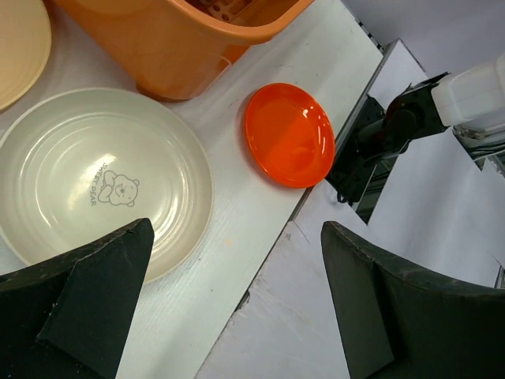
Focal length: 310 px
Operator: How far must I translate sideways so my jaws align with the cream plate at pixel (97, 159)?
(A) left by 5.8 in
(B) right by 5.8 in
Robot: A
